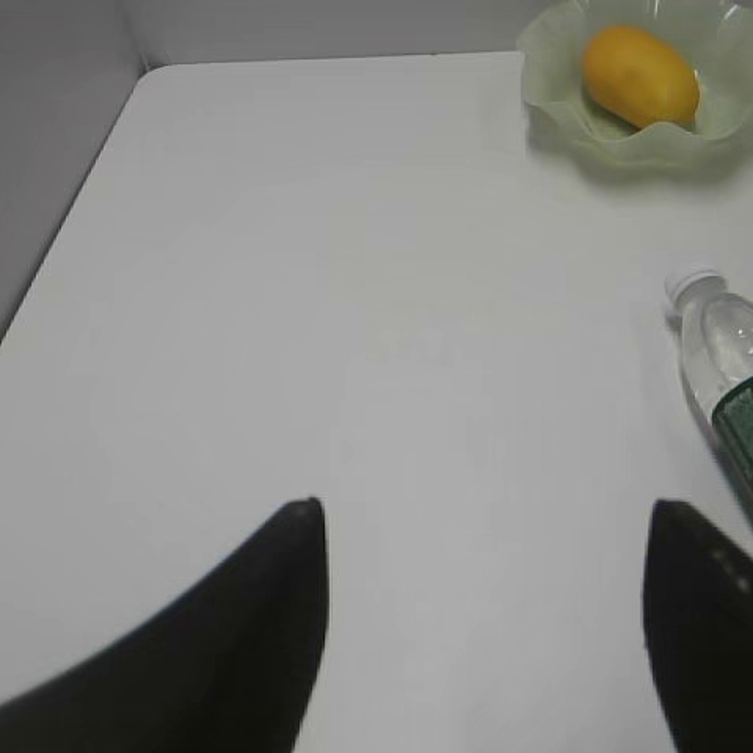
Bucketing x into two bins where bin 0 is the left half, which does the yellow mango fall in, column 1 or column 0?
Column 1.
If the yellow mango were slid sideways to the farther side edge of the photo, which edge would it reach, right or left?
Left.
